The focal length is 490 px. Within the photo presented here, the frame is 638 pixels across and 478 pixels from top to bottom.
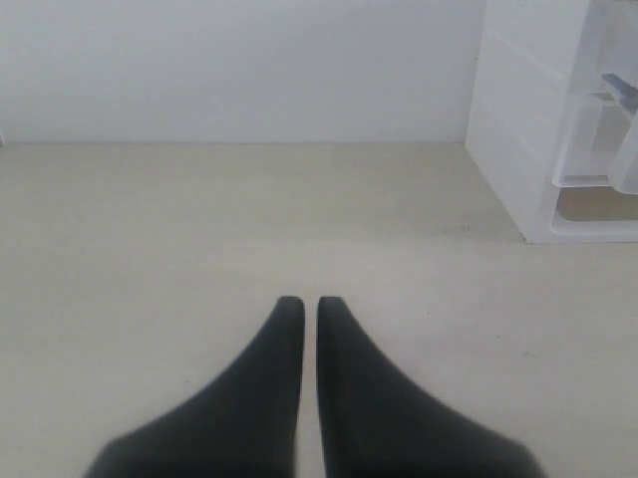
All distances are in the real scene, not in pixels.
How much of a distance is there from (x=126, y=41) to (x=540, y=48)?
0.453 meters

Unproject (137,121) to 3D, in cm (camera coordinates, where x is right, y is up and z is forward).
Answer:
(-23.3, 12.3, 63.8)

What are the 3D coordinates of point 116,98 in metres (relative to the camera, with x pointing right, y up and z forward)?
(-0.253, 0.150, 0.622)

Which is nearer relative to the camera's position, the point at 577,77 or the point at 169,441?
the point at 169,441

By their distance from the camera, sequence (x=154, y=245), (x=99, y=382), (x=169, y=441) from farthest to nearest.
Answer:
(x=154, y=245), (x=99, y=382), (x=169, y=441)

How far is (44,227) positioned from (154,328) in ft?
0.666

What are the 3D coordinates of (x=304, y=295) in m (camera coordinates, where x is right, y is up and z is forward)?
(-0.010, -0.063, 0.393)

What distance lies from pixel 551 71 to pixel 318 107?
289mm

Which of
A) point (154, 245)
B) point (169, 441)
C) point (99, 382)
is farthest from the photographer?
point (154, 245)

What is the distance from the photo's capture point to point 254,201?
52.2 centimetres

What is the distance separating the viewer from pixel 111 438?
0.290m

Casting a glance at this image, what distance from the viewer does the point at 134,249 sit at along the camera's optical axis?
451 millimetres

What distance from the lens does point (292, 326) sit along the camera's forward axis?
0.096 meters

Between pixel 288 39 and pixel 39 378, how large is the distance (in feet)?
1.429

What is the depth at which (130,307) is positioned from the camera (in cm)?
38.5

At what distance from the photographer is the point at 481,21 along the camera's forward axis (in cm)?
57.6

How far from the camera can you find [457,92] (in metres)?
0.619

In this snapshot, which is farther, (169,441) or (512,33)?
(512,33)

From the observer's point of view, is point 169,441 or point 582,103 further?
point 582,103

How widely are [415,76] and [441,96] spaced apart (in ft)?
0.142

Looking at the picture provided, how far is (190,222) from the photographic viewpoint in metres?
0.490

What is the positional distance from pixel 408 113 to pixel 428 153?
6.1cm

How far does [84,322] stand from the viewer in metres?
0.372
